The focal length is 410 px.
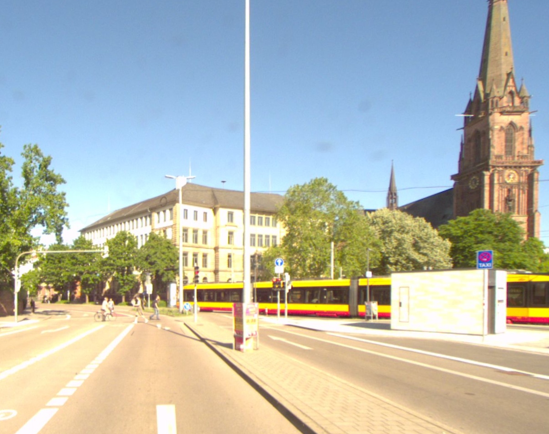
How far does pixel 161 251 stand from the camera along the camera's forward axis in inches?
2567

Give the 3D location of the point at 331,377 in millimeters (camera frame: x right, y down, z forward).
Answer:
(1141, 3263, 8686)

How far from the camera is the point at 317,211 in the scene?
226 ft

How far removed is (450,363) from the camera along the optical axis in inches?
473

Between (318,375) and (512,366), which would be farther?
(512,366)

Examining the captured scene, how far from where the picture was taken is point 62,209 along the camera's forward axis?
117 feet

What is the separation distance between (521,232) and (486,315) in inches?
3382

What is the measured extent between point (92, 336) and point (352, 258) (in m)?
54.5

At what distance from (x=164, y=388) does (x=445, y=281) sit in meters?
16.6

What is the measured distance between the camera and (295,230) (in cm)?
7177

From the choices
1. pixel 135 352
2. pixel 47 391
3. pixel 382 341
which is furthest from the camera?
pixel 382 341

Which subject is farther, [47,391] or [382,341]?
[382,341]

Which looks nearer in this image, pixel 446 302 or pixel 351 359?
pixel 351 359

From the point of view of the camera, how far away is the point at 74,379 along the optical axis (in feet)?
24.9

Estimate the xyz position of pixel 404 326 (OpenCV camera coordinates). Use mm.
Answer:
(5883, 5308, 21519)

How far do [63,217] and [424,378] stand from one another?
30759mm

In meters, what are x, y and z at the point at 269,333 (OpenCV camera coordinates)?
(-0.28, 5.34, 19.40)

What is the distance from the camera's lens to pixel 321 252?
72.5 m

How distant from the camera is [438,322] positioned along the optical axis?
20.7 metres

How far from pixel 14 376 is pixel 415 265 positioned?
246 ft

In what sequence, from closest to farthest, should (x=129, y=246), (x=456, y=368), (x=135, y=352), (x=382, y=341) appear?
(x=456, y=368) < (x=135, y=352) < (x=382, y=341) < (x=129, y=246)

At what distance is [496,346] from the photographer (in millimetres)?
15997

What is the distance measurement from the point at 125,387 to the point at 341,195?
65.8m
